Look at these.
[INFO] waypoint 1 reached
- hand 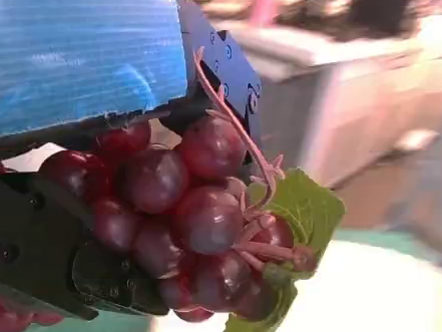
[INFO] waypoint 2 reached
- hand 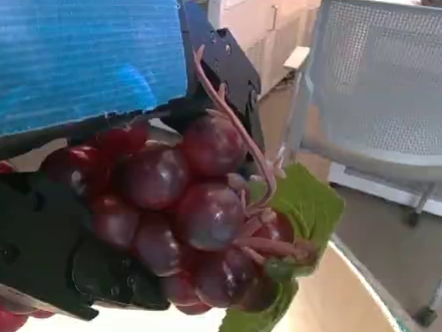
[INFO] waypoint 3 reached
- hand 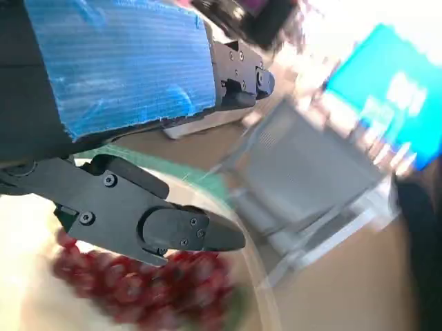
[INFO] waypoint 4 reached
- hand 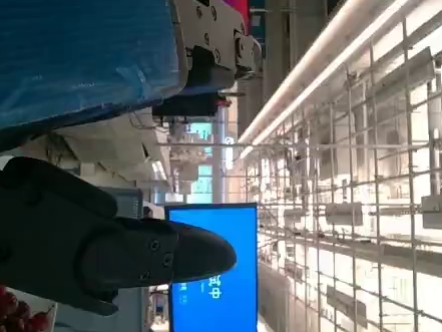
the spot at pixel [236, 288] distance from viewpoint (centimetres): 141.9
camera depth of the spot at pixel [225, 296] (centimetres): 141.0
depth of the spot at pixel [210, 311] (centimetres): 139.7
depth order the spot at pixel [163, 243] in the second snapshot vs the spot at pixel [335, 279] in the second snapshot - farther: spot at pixel [335, 279] in the second snapshot
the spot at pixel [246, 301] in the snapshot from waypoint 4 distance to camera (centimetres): 141.8
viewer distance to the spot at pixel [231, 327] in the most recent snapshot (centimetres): 140.1
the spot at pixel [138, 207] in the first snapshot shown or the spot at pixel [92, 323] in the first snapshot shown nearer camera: spot at pixel [138, 207] in the first snapshot shown
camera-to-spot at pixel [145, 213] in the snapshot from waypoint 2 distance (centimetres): 9.8
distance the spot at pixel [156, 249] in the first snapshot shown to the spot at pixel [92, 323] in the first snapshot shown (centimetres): 22.0
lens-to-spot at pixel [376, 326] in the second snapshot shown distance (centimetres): 23.2
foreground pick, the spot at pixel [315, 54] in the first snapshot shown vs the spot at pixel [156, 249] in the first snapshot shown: spot at pixel [156, 249] in the first snapshot shown
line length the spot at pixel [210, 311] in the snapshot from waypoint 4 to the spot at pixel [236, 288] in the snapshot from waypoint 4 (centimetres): 12.3
